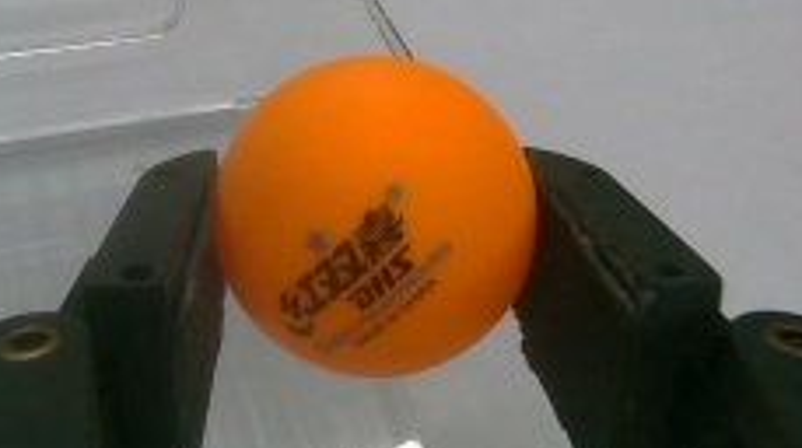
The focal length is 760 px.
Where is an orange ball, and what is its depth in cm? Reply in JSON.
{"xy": [369, 215], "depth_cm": 6.8}
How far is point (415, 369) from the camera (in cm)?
7.8
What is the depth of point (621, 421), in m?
0.07
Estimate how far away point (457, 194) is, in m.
0.07
